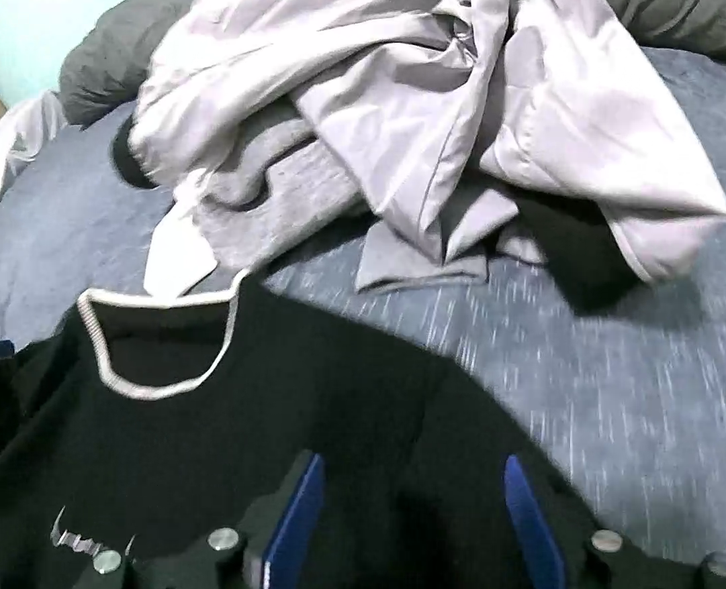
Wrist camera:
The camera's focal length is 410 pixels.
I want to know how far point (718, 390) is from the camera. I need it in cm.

15.0 centimetres

